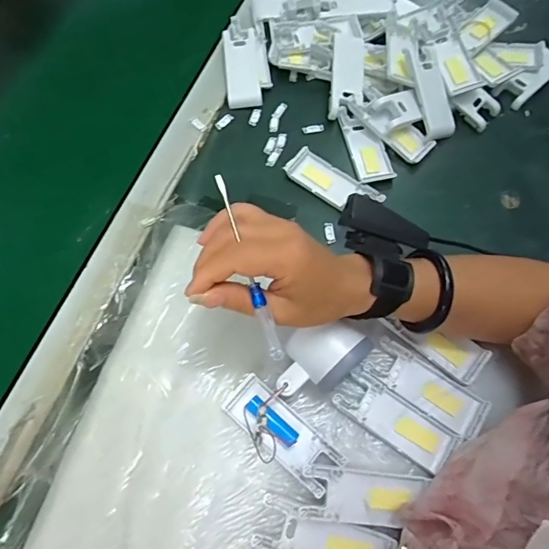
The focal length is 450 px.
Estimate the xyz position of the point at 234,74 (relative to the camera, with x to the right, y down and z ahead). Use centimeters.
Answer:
(-4.7, -23.4, 52.3)

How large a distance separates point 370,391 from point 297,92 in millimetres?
353

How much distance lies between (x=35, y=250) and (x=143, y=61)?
0.361m

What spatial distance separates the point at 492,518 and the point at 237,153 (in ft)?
1.326

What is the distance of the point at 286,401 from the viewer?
383mm

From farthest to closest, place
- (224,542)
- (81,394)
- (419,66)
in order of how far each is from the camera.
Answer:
1. (419,66)
2. (81,394)
3. (224,542)

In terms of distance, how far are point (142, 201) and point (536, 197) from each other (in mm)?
419

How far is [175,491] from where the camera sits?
1.189ft

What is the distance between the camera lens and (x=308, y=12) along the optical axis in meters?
0.545

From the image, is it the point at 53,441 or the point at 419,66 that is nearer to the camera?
the point at 53,441

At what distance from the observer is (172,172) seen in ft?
1.584

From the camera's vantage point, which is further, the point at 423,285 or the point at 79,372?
the point at 79,372

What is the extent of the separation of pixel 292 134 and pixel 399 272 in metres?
0.246

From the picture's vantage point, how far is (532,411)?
28.5cm

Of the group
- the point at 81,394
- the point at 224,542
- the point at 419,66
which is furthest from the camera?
the point at 419,66

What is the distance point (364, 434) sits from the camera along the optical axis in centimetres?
37.6

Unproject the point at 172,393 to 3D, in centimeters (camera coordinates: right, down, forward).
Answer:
(-8.7, 10.2, 38.4)

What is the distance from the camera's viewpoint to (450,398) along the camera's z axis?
1.282ft

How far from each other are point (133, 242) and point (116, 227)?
0.091 ft

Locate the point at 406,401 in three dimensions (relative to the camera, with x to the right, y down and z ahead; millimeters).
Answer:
(115, 110, 390)

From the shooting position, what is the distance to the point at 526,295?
0.363m

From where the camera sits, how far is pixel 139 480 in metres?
0.362

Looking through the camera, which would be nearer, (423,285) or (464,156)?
(423,285)
